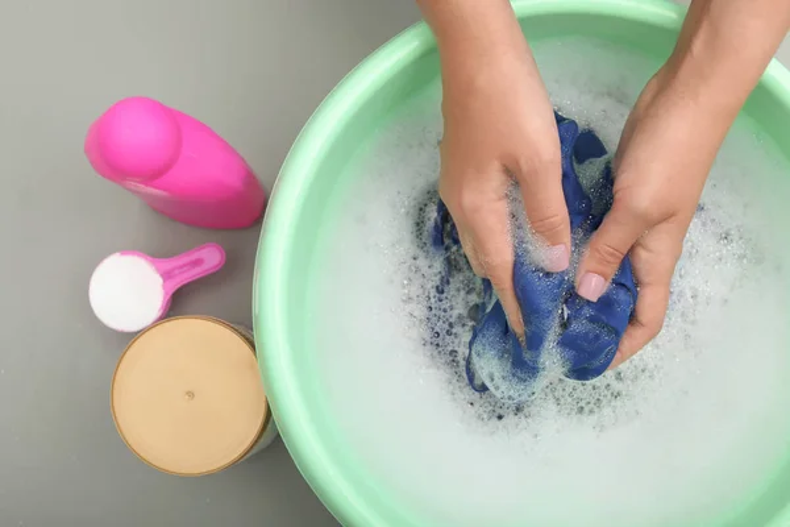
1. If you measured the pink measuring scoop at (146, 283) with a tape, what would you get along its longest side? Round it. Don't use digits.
ten centimetres
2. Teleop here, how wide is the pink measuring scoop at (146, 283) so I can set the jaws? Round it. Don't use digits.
five centimetres
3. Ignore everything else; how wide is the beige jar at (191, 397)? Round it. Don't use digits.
eleven centimetres
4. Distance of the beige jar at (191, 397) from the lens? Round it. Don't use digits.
sixty-nine centimetres
